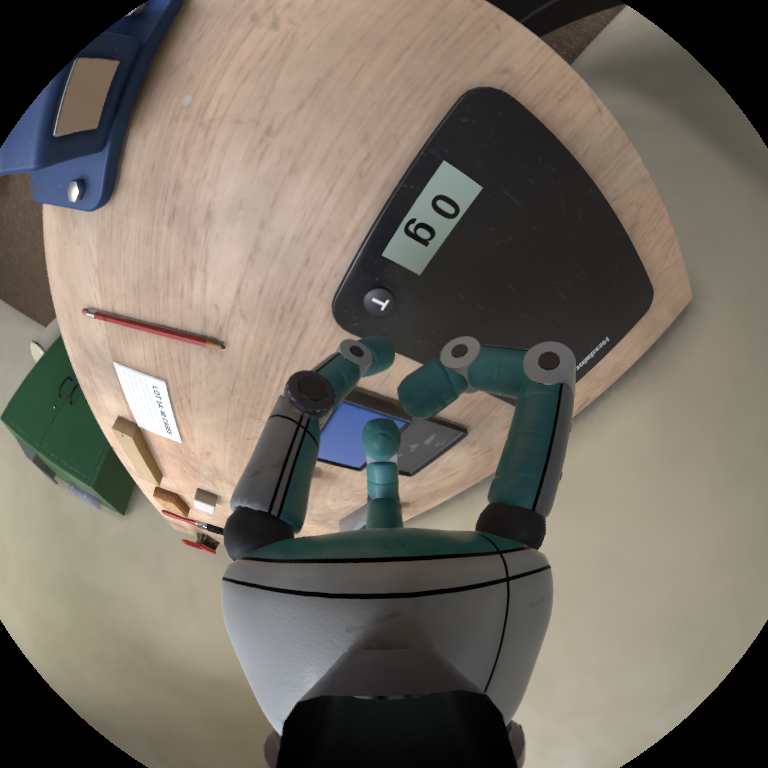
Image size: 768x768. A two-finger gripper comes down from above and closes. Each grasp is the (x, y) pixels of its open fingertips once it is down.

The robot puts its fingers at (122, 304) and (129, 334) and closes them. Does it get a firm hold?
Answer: Yes

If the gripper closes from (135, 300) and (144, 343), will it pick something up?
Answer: Yes

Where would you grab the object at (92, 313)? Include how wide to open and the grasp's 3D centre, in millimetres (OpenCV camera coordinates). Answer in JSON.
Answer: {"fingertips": [[140, 310], [145, 336]], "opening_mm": 28, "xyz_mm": [-204, -51, 162]}

